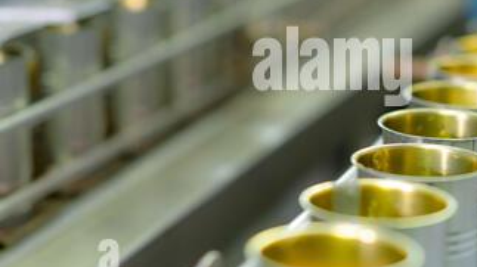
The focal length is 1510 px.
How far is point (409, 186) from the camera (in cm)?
74.1
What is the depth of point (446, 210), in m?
0.717
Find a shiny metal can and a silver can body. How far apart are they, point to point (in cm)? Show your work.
Shiny metal can: at (334, 257), depth ~ 70.5 cm
Silver can body: at (64, 74), depth ~ 105.5 cm
Offset across the image ~ 20.8 cm
Depth offset = 105.5 - 70.5 = 35.0 cm
Total distance = sqrt(offset across the image**2 + depth offset**2) = sqrt(20.8**2 + 35.0**2) = 40.7 cm
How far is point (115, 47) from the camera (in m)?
1.145
